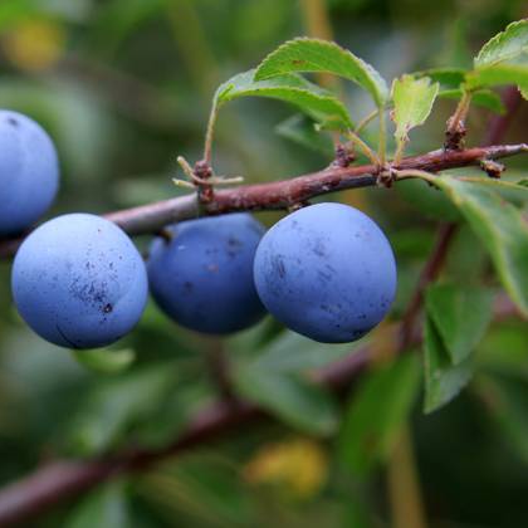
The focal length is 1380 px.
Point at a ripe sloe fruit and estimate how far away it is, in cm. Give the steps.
Pixel: (326, 273)
Endpoints: (263, 238), (389, 307)
Apparent size = √((389 − 263)² + (307 − 238)²) = 144 px
True size ≈ 1.3 cm
Distance from the camera = focal length × true size ÷ apparent size = 1380 × 1.3 ÷ 144 = 12.5 cm
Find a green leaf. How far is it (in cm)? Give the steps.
Pixel: (289, 94)
Endpoints: (223, 83), (348, 113)
Apparent size = √((348 − 223)² + (113 − 83)²) = 129 px
True size ≈ 1.2 cm
Distance from the camera = focal length × true size ÷ apparent size = 1380 × 1.2 ÷ 129 = 12.8 cm
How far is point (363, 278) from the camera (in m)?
0.12
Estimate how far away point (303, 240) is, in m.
0.12
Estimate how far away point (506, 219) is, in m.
0.11
